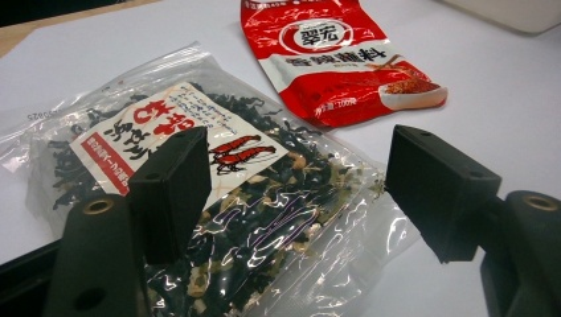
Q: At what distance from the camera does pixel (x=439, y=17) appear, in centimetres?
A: 38.7
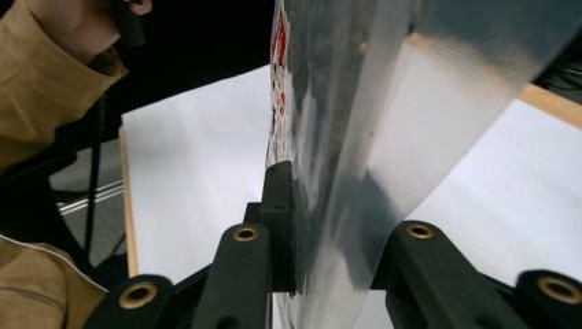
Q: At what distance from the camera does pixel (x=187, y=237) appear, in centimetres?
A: 31.0
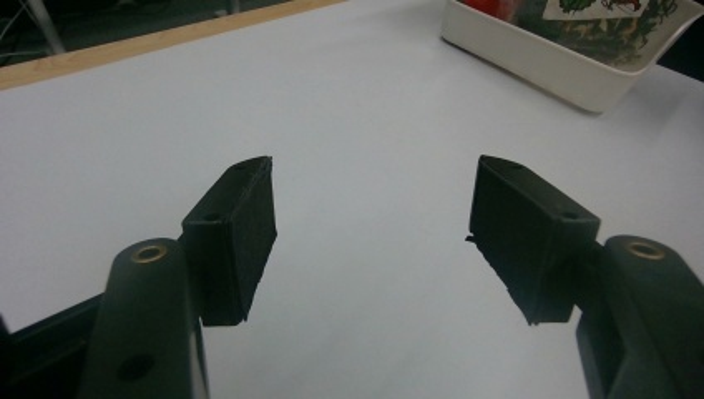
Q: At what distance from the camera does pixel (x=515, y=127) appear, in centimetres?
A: 34.4
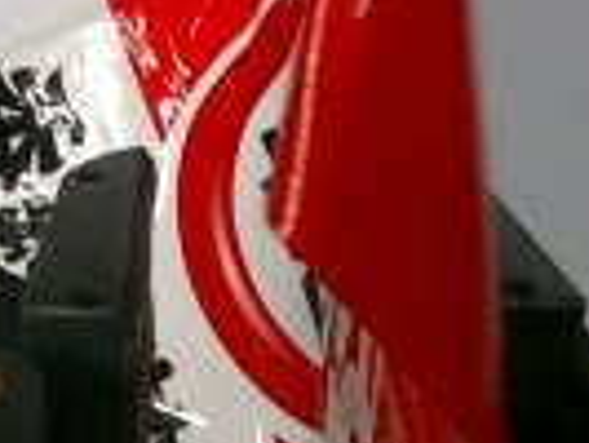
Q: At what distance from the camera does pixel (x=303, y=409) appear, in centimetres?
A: 13.6
